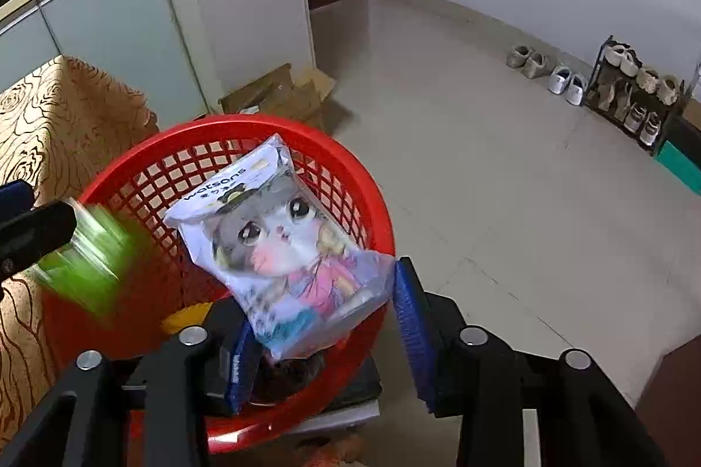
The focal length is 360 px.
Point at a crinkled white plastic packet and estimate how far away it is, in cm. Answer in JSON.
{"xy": [254, 226], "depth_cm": 9.5}
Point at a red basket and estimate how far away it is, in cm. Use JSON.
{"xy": [141, 184], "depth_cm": 23.1}
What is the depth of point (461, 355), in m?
0.071
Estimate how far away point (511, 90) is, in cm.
131.2
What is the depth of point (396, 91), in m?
1.346
